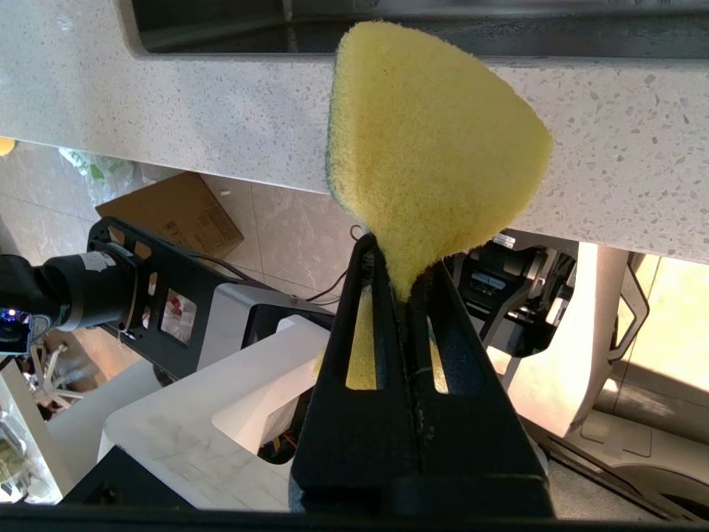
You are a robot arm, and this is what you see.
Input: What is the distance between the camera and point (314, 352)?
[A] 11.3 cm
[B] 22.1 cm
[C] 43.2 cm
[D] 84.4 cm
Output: C
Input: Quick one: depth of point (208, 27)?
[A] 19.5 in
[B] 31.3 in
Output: A
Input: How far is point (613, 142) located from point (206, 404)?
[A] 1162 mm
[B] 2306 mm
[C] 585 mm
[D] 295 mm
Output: D
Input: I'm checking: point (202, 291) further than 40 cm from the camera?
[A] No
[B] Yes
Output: B
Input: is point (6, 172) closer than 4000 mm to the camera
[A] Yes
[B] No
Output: A
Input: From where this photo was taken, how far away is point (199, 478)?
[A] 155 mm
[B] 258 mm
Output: B
